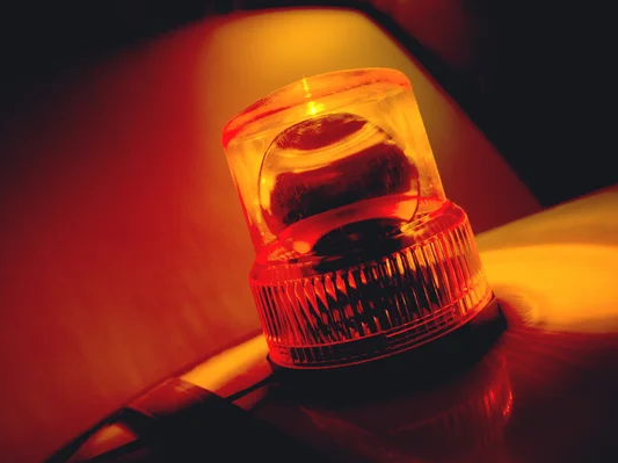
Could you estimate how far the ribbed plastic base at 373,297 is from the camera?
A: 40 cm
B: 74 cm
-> A
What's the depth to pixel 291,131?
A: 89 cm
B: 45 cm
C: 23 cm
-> B
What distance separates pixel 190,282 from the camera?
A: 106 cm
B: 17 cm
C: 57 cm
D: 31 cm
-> C
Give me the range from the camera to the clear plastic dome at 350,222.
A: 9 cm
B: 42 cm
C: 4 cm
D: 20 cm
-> B
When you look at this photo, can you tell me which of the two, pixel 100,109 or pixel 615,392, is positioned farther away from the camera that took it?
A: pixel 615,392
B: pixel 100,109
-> B
